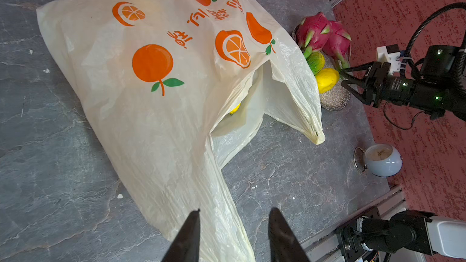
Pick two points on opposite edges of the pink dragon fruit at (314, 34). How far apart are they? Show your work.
Physical span ≈ 9.1 cm
Edges: (304, 18), (322, 47)
Apparent span = √((322 - 304)² + (47 - 18)²) = 34 px
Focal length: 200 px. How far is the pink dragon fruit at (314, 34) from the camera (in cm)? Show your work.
Distance from the camera = focal length × physical span / apparent span = 200 × 9.1 / 34 = 53.5 cm
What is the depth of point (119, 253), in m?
0.252
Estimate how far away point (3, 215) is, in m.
0.211
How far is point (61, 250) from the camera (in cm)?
22.6
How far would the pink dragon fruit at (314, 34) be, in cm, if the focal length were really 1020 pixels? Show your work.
Distance from the camera = focal length × physical span / apparent span = 1020 × 9.1 / 34 = 273.0 cm
